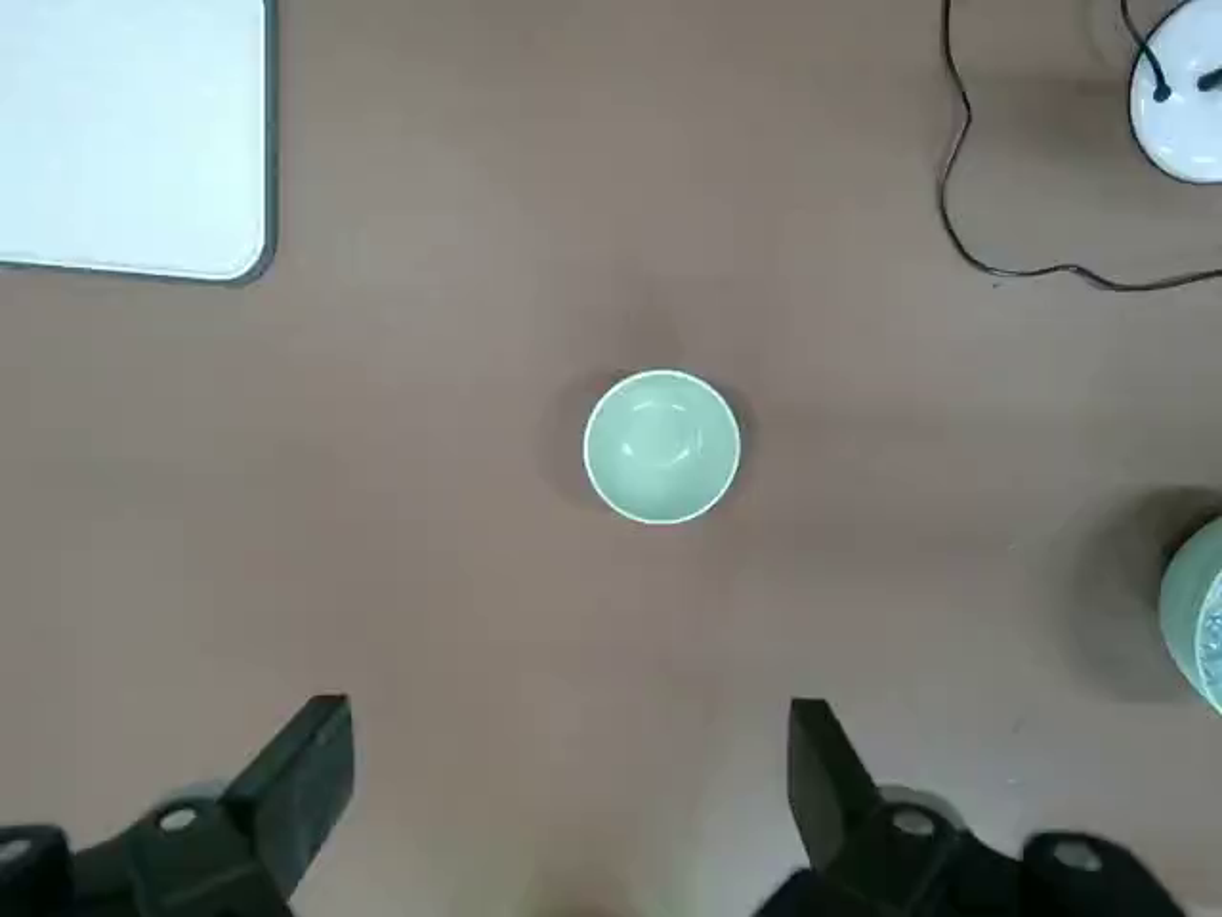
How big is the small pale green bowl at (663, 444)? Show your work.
Actual size ≈ 12.2 cm
Edges: (607, 502), (716, 392)
Size in the image = √((716 - 607)² + (502 - 392)²) = 155 px
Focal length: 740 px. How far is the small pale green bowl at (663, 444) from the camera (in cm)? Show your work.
Distance = focal length × actual size / size in the image = 740 × 12.2 / 155 = 58.2 cm
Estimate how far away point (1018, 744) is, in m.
0.676
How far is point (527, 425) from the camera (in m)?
0.623
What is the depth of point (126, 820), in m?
0.692
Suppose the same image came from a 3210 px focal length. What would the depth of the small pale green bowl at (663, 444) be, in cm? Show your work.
Distance = focal length × actual size / size in the image = 3210 × 12.2 / 155 = 252.7 cm
